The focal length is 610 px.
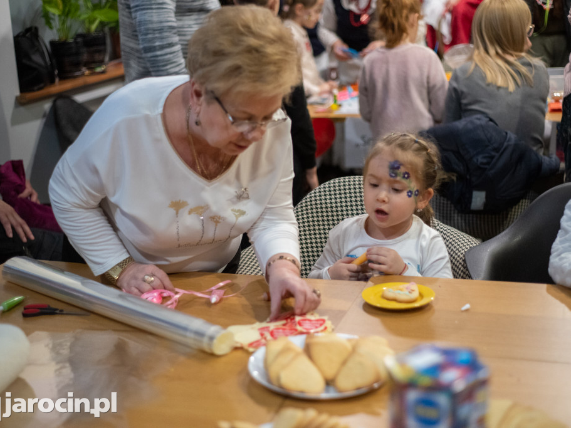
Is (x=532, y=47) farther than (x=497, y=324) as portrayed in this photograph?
Yes

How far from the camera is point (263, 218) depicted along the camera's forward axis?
1644 mm

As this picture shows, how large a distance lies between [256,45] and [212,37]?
10 cm

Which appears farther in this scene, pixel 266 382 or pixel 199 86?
pixel 199 86

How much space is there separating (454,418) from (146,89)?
3.91 ft

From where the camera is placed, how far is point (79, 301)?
138 cm

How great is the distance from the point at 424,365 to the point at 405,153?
52.0 inches

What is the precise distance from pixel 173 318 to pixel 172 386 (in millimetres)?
179

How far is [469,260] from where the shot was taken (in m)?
1.85

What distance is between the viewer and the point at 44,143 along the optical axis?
3.77m

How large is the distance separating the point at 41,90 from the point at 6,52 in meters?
0.38

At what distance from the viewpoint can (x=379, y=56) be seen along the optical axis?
3529mm

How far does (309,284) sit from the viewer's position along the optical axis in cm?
149

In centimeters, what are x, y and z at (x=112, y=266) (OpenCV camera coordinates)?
(-43, 13, 152)

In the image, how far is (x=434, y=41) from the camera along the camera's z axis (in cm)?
476

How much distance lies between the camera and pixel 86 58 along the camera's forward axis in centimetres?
424

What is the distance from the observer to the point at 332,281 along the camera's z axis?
1.50m

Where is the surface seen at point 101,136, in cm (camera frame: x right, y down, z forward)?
(-44, -18, 146)

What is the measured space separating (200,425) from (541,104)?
2635 mm

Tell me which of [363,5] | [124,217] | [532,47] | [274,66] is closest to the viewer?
[274,66]

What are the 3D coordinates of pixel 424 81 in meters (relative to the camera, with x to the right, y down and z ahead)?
(0.80, -0.76, 3.46)

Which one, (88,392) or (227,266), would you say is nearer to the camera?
(88,392)

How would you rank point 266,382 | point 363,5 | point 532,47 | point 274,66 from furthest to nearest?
point 363,5 → point 532,47 → point 274,66 → point 266,382
